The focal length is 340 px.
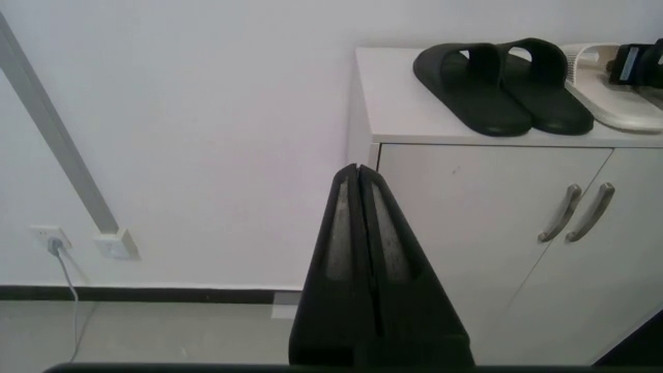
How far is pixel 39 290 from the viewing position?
2.686ft

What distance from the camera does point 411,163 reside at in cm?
30.6

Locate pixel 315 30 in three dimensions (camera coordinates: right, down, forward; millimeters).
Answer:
(-20, -225, 474)

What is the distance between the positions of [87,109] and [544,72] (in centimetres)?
65.0

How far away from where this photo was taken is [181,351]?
78.6 cm

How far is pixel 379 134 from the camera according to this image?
0.29 meters

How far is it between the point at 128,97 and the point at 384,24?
406 mm

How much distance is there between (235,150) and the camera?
0.59 meters

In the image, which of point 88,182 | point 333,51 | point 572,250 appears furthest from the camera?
point 88,182

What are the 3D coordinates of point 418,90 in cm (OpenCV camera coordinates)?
(9.5, -10.7, 36.2)

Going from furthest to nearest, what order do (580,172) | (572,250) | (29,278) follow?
1. (29,278)
2. (572,250)
3. (580,172)

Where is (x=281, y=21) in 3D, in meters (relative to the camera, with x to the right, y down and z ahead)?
(-0.067, -0.234, 0.465)

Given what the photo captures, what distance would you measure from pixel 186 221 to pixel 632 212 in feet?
2.32

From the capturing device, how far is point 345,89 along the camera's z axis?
1.712 feet

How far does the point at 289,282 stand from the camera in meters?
0.83

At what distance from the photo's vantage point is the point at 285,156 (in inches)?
23.47

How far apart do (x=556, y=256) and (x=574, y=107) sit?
0.629 ft

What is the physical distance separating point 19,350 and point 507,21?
119.8cm

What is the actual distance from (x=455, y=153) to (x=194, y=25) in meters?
0.39

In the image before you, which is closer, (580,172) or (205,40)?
(580,172)

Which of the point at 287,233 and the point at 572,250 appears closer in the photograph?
the point at 572,250

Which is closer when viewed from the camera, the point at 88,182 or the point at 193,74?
the point at 193,74

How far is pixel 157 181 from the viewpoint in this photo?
624mm
